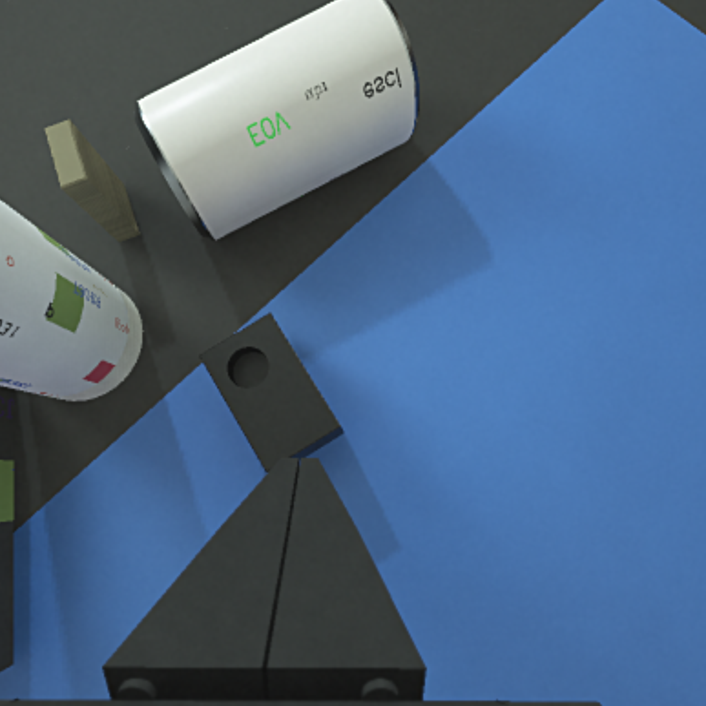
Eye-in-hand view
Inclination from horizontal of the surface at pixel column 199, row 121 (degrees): 15
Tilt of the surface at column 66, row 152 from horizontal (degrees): 2
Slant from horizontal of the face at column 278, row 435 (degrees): 0
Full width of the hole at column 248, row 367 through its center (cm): 1.9
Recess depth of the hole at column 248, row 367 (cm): 0.9
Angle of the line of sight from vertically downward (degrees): 15
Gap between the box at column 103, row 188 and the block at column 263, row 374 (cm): 9.6
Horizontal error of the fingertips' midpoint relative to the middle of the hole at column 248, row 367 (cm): 5.4
